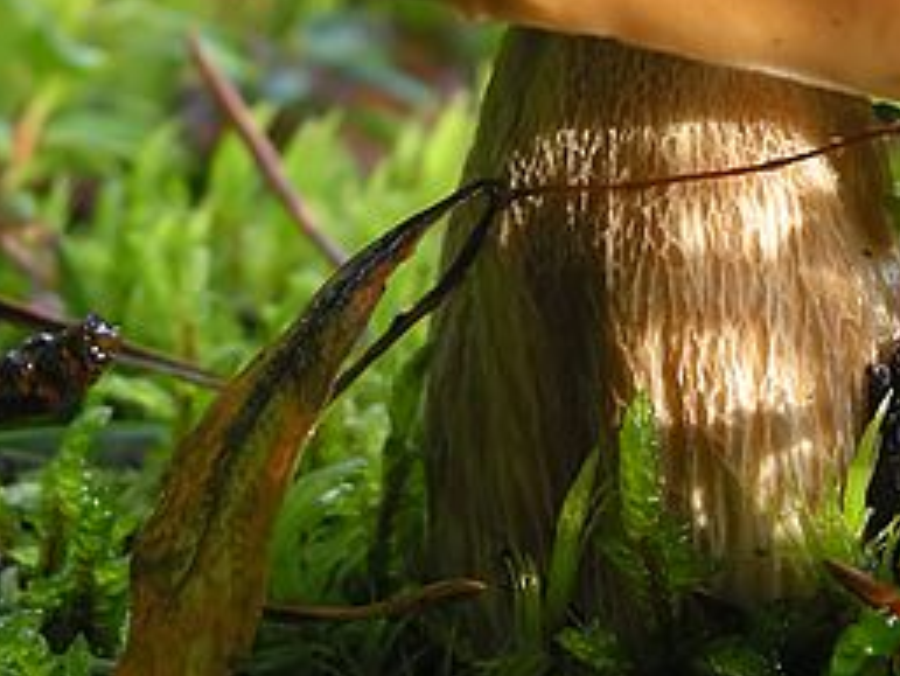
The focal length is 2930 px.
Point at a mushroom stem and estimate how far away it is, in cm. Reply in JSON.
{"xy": [663, 302], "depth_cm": 26.3}
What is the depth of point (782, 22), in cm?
22.9
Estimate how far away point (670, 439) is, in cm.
26.2
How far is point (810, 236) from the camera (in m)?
0.27
